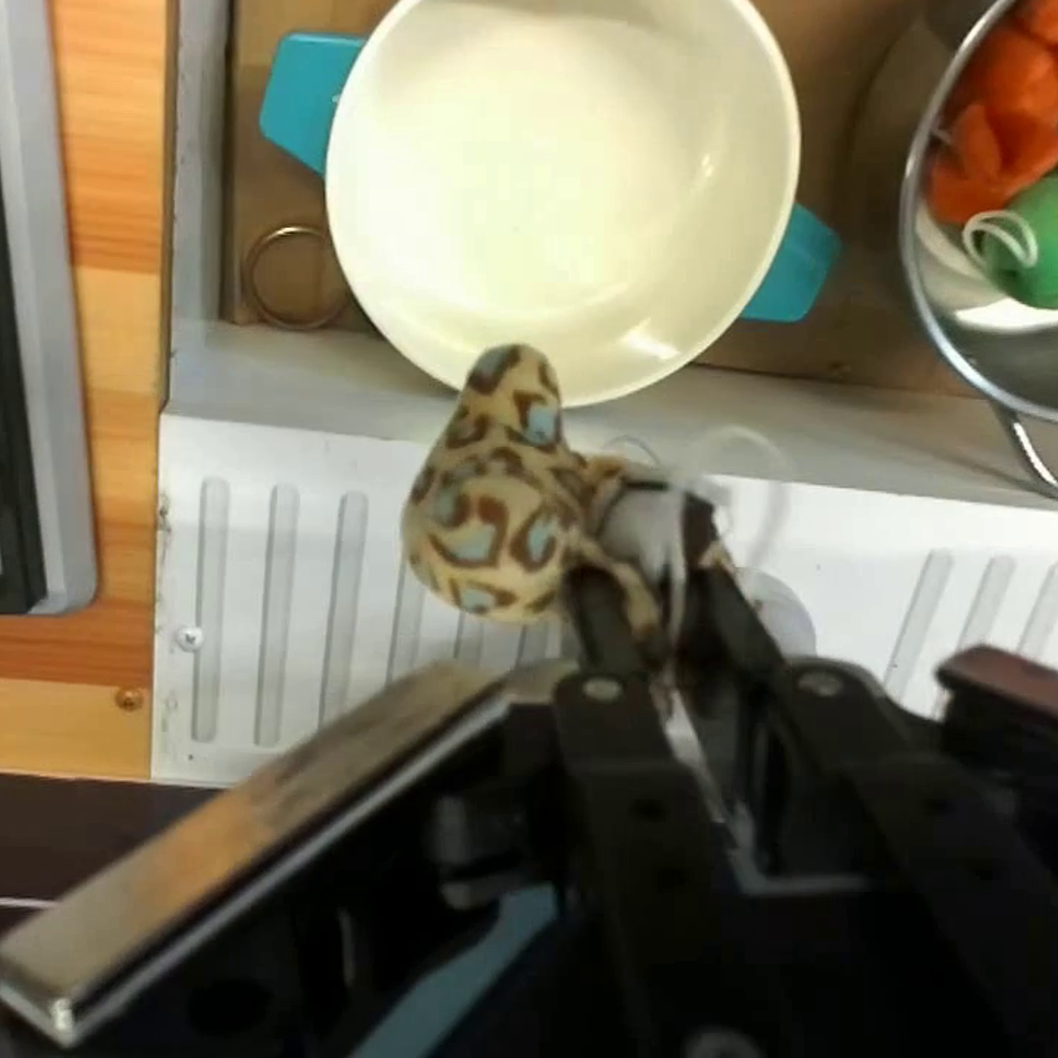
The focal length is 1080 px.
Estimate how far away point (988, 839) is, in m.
0.091
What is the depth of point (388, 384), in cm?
31.5
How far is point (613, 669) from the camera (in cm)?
13.1
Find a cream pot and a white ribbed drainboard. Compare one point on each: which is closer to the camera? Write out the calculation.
Cream pot: at (562, 191), depth ≈ 33.0 cm
White ribbed drainboard: at (281, 589), depth ≈ 29.4 cm
Compare the depths: 29.4 < 33.0
Closer to the camera: white ribbed drainboard
